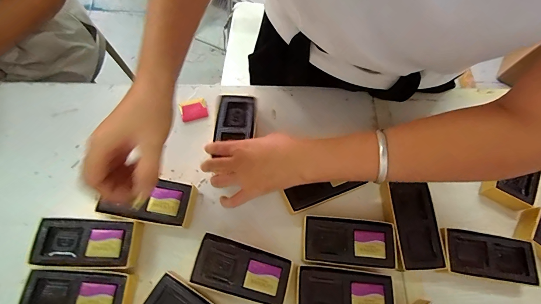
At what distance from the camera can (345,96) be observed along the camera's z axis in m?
0.47

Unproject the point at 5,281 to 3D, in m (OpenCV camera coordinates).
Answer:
(-0.330, 0.161, 0.357)

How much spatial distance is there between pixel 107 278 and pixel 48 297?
0.06 m

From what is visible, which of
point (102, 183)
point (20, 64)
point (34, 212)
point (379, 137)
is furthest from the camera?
point (20, 64)

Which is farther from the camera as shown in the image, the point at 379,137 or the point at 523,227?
the point at 523,227

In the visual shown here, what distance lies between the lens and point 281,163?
1.054 ft

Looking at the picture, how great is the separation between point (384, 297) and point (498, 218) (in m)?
0.24

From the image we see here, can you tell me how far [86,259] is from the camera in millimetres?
339

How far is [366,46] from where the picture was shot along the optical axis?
29.6 cm

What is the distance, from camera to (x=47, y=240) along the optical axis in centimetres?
34.4

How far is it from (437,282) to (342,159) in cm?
23.5

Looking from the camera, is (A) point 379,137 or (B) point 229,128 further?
(B) point 229,128

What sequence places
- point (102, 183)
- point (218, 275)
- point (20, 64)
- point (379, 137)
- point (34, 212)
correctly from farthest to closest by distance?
1. point (20, 64)
2. point (34, 212)
3. point (218, 275)
4. point (379, 137)
5. point (102, 183)

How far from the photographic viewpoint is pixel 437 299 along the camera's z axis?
370 mm

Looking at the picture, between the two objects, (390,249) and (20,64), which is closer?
(390,249)

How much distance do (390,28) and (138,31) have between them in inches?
59.86

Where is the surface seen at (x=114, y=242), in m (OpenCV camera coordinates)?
(-0.188, 0.110, 0.346)

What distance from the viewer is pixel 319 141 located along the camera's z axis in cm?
31.3

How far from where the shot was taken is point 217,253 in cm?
34.8

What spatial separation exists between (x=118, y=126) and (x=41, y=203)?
9.95 inches

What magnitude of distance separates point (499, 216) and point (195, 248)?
44.7 cm

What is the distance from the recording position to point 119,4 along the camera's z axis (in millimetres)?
1483

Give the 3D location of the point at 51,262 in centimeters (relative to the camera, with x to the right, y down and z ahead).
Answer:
(-25.5, 12.9, 33.5)
